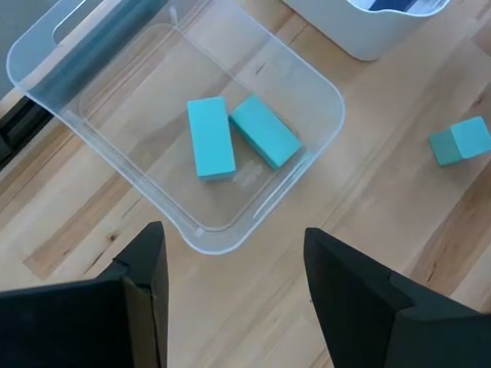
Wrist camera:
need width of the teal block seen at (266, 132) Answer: 3.1 cm
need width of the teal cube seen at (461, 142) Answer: 2.8 cm
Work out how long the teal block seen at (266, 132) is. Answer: 6.0 cm
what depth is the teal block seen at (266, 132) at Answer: 27.5 cm
